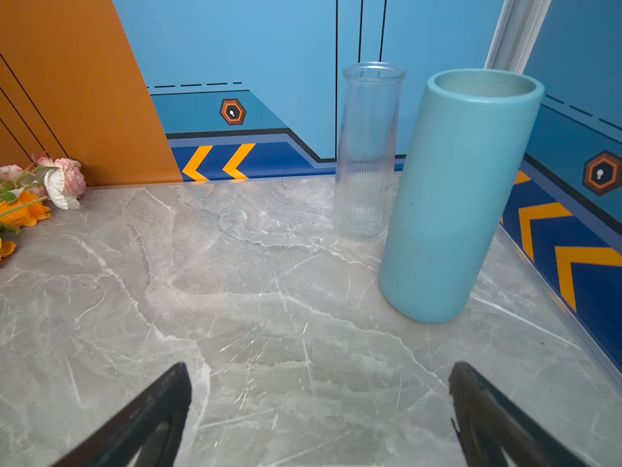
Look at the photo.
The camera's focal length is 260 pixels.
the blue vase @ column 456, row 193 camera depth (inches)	7.4
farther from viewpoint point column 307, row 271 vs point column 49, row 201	point column 49, row 201
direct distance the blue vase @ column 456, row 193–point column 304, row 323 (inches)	7.8
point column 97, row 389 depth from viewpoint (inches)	10.3
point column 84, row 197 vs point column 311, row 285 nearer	point column 311, row 285
